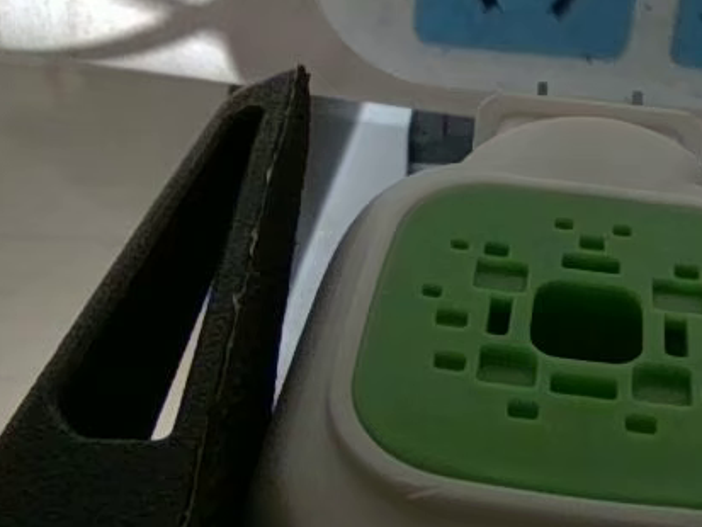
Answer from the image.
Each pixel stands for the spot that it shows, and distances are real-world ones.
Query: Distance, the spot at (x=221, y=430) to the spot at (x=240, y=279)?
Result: 1.4 cm.
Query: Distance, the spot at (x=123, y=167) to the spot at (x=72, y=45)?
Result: 90.9 cm.
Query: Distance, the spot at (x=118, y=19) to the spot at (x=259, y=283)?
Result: 14.7 cm.
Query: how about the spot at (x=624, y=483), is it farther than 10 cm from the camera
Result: No.
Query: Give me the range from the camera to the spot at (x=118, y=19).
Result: 22.6 cm.
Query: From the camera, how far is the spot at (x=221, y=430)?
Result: 8.2 cm.
